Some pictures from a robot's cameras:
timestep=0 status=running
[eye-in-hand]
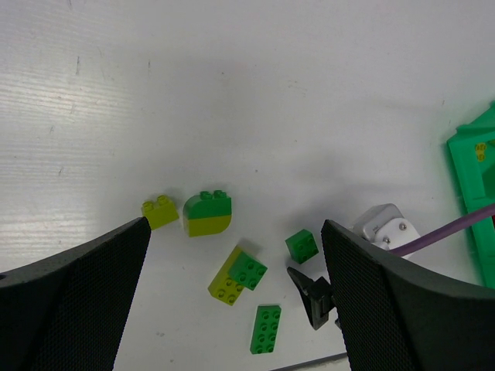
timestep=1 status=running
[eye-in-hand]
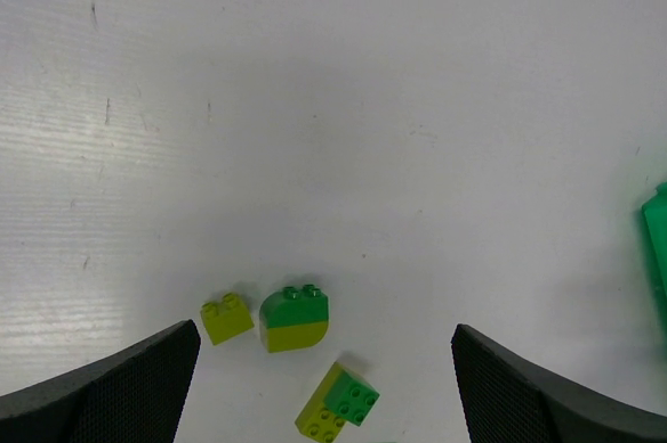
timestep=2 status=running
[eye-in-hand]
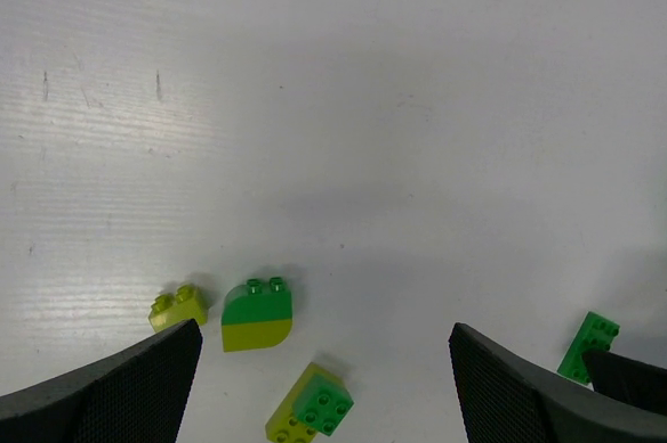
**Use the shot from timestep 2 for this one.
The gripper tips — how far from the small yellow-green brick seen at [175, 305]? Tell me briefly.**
It's 170 millimeters.

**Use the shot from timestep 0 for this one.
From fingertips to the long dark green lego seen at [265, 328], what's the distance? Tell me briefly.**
Approximately 298 millimeters.

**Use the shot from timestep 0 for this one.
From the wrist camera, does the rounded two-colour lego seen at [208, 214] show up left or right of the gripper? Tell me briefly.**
The rounded two-colour lego seen at [208, 214]? left.

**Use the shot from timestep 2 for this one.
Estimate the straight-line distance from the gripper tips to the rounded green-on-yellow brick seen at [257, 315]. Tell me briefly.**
158 millimeters.

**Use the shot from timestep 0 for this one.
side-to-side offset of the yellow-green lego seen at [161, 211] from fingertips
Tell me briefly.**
It comes to 80 millimeters to the left.

